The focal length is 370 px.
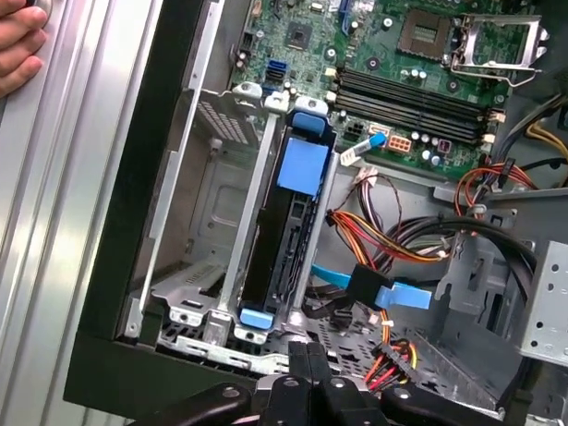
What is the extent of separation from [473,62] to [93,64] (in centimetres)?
35.6

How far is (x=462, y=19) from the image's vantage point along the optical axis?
331mm

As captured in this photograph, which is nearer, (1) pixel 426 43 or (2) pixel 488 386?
(2) pixel 488 386

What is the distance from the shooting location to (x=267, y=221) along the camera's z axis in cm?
19.6

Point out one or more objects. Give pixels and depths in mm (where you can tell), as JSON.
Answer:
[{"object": "disk", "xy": [284, 232], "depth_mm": 196}, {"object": "blue data cable", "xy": [401, 296]}]

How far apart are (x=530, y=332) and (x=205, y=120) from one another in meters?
0.240

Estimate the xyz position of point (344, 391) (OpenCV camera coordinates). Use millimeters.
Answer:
(18, 53, 108)

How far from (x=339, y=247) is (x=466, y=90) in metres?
0.185

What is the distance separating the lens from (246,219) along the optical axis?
0.195 meters

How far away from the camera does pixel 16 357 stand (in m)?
0.350

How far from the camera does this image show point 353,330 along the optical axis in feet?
1.009

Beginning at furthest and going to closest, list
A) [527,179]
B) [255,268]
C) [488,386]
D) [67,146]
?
[67,146], [527,179], [488,386], [255,268]

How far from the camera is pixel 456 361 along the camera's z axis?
29.4cm

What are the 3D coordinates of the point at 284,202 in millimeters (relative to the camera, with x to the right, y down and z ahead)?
(0, -5, 195)

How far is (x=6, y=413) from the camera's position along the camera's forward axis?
1.151 feet

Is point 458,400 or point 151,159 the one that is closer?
point 151,159

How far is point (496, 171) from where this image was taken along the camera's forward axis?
0.981ft

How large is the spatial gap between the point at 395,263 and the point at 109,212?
10.26 inches
